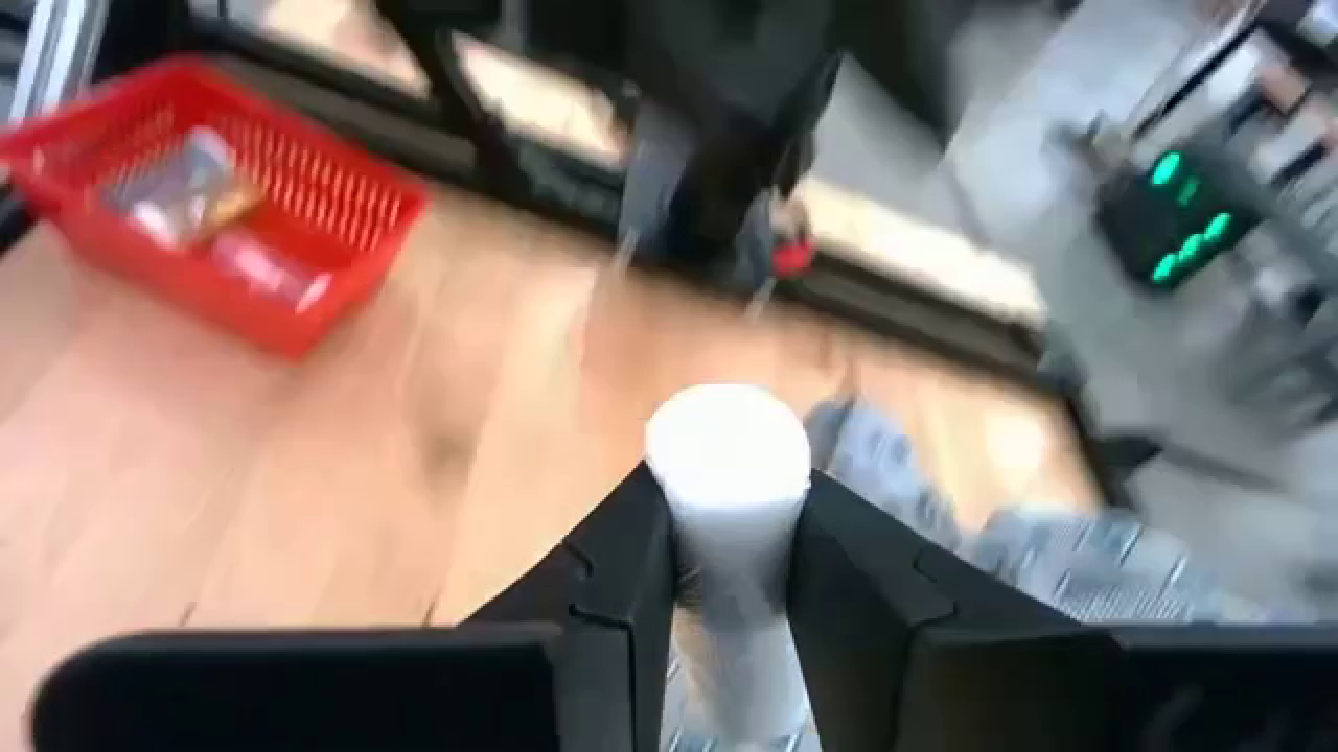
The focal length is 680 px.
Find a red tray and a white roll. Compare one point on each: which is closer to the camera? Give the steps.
Red tray: at (341, 205), depth ≈ 38.0 cm
White roll: at (726, 441), depth ≈ 9.3 cm
Compare the depths: 9.3 < 38.0
Closer to the camera: white roll
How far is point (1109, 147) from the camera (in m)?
3.75
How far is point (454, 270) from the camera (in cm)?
42.0
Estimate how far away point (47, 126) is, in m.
0.30
